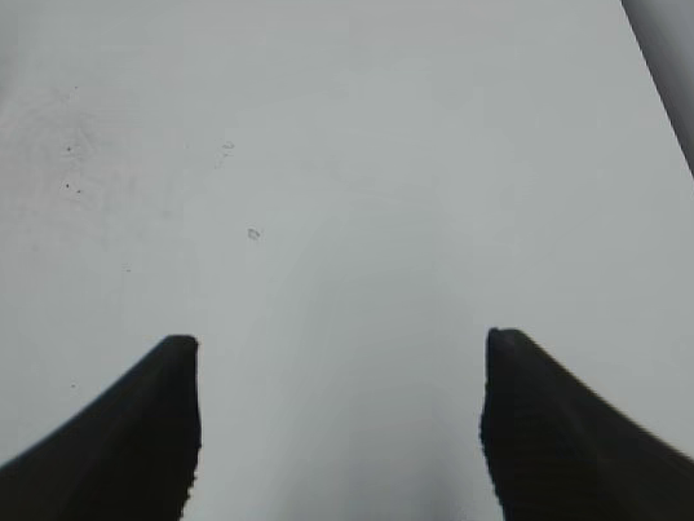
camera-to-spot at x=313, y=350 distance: 36 cm
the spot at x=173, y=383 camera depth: 10 cm
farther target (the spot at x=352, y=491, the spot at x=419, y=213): the spot at x=419, y=213
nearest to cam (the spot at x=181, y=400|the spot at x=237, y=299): the spot at x=181, y=400
